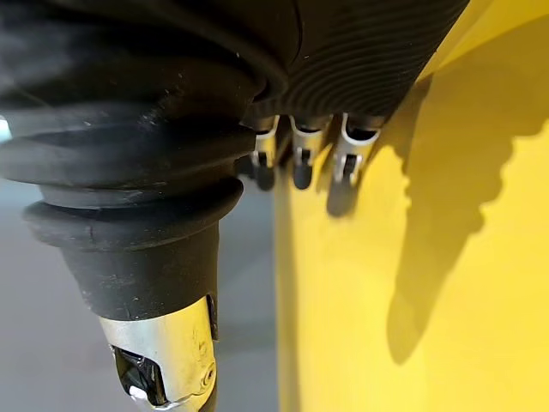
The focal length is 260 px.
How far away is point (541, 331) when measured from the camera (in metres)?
0.08

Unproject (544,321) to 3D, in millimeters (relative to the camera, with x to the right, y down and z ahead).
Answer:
(88, 34, 81)

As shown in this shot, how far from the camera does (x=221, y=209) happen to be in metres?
0.07

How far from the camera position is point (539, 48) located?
78mm

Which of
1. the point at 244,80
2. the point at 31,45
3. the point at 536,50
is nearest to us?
the point at 31,45

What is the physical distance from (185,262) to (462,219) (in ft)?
0.36

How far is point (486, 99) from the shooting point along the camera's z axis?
0.335 feet

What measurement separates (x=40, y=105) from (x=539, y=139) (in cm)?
12.8

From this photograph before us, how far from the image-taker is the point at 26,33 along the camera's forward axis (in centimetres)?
3.5

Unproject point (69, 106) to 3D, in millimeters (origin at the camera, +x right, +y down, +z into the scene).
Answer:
(-33, -18, 43)

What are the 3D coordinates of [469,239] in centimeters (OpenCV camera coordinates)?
(8.0, 0.9, 10.3)

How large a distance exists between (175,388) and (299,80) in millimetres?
105

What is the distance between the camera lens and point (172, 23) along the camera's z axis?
0.127ft

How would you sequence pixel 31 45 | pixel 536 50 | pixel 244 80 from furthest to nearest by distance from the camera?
pixel 536 50 → pixel 244 80 → pixel 31 45

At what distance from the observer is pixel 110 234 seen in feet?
0.18

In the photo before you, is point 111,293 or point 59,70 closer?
point 59,70

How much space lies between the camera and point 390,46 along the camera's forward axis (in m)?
0.07

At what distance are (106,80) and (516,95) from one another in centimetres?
12.3

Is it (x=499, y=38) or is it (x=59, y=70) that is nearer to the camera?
(x=59, y=70)

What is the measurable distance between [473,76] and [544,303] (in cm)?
9.1

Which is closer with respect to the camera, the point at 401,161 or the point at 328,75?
the point at 328,75

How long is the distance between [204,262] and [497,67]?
129mm

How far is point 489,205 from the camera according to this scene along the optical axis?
0.321 feet
